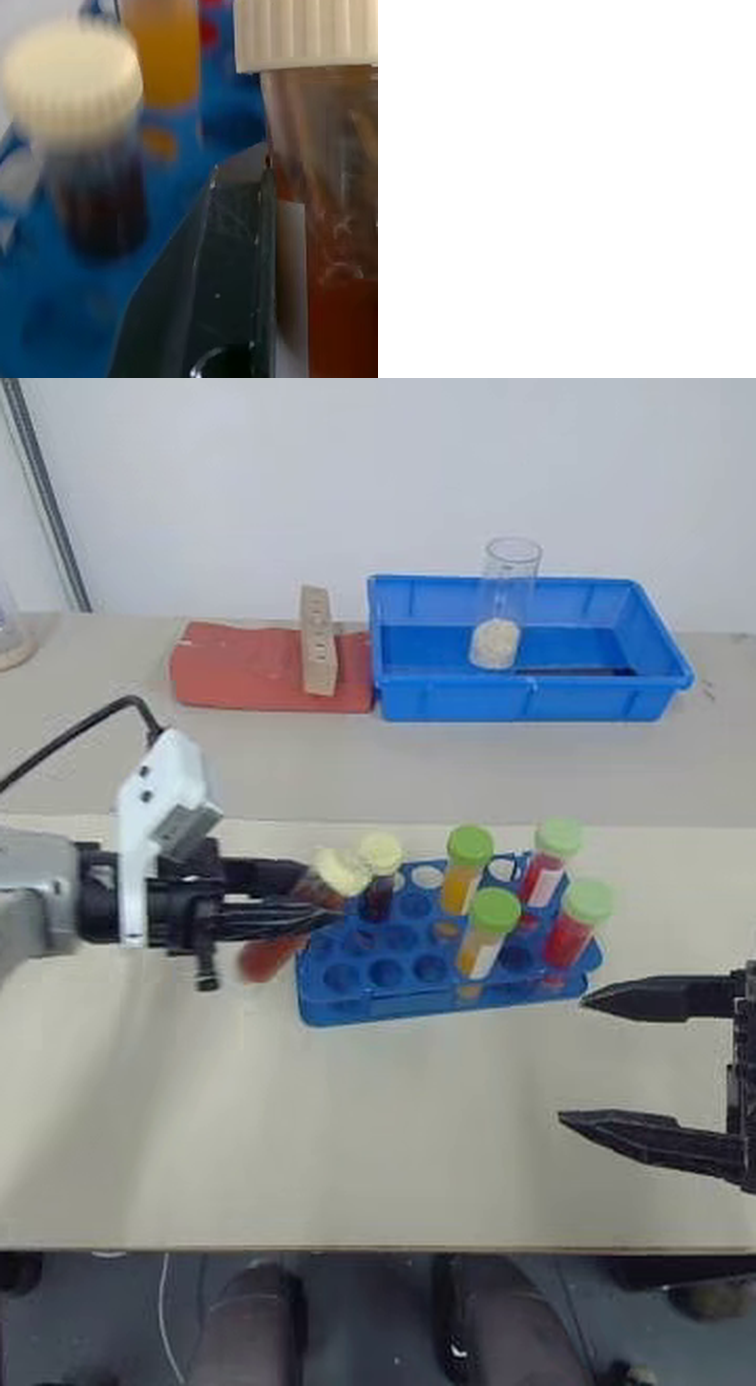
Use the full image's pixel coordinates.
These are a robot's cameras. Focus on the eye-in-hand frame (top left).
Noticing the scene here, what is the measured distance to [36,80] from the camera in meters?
0.161

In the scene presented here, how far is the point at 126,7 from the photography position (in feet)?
0.736

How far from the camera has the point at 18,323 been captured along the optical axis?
0.209 meters

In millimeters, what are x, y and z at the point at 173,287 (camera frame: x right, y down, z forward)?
(-1, 10, 68)

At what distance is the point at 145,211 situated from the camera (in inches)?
8.29

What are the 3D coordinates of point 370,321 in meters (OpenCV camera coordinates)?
(0.023, 0.017, 0.080)

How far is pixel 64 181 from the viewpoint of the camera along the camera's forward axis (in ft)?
0.619

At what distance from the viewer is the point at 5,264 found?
8.65 inches

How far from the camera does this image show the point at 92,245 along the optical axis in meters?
0.208

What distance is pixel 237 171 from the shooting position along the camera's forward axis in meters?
0.084

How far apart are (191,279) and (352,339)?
2.7cm
